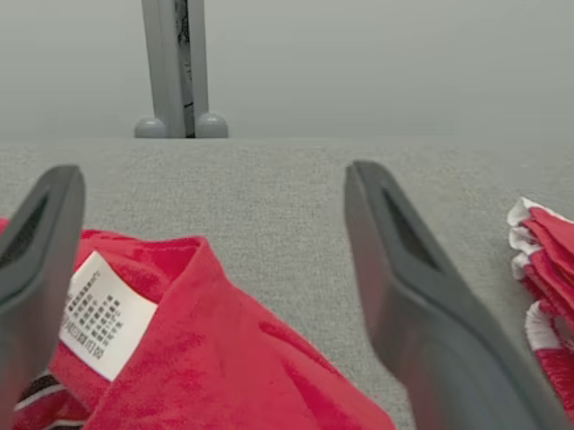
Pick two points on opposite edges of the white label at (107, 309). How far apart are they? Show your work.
Actual size ≈ 2.4 cm
Endpoints: (72, 350), (128, 287)
Size in pixels = √((128 − 72)² + (350 − 287)²) = 84 px
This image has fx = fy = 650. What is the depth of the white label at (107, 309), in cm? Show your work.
Depth = focal length × actual size / size in pixels = 650 × 2.4 / 84 = 18.6 cm
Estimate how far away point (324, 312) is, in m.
0.299
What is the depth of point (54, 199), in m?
0.096
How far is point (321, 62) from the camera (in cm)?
73.4
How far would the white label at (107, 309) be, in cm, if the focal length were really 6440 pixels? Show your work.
Depth = focal length × actual size / size in pixels = 6440 × 2.4 / 84 = 184.0 cm
